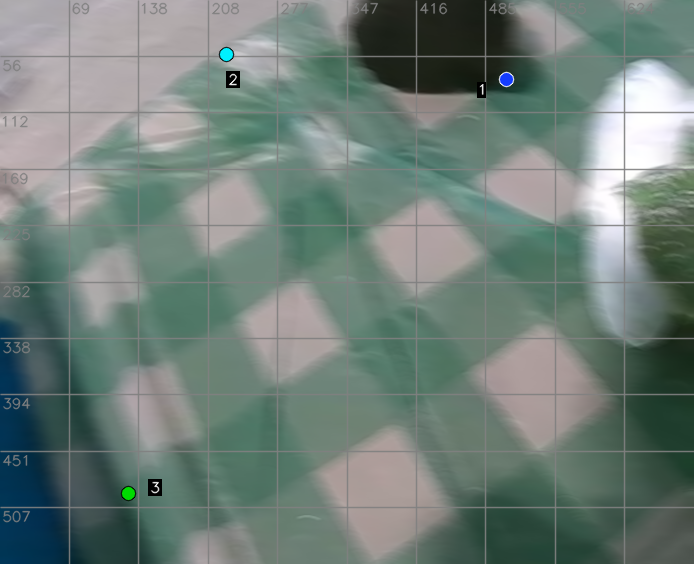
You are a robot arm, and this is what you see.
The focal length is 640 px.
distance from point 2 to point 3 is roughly 205 mm
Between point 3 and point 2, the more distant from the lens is point 2.
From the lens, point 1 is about 260 mm away.
